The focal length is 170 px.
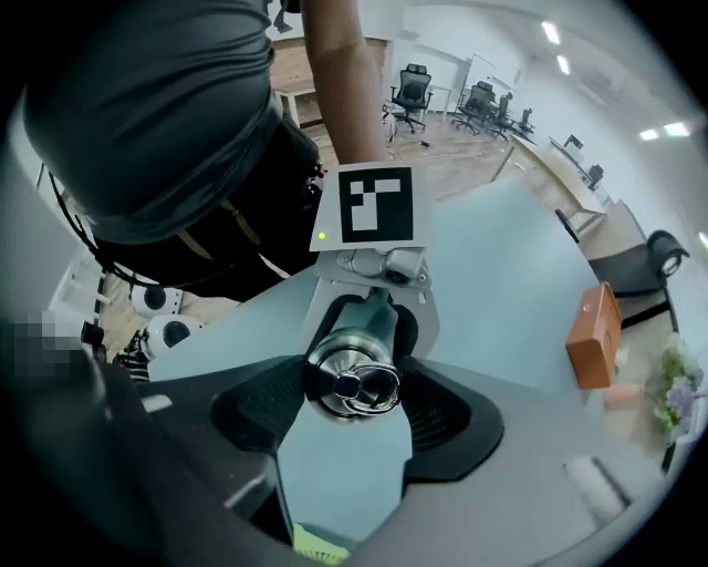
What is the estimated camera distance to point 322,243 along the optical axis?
11.5 cm

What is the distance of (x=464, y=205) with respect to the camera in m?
0.335

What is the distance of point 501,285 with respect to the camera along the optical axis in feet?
0.837

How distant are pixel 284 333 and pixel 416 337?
0.584 feet

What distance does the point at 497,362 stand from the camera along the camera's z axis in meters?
0.200

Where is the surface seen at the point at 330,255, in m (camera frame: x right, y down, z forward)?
(-0.023, -0.018, 0.147)

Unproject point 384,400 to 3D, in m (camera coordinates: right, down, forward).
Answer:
(0.015, 0.068, 0.078)

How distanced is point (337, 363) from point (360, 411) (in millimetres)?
29

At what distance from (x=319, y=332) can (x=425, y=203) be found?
0.454 feet

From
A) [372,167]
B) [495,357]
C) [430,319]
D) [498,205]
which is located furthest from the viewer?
[498,205]

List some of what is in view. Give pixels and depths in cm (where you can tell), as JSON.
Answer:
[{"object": "lid", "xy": [352, 381], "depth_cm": 7.6}, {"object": "orange box", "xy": [597, 331]}]

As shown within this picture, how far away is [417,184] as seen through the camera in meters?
0.094

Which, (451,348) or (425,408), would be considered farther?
(451,348)

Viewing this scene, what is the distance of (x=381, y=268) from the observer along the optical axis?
126 mm

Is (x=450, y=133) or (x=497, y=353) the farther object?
(x=450, y=133)

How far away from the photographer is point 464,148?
1815 mm

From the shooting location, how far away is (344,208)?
0.348 feet

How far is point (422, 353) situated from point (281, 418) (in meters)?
0.118
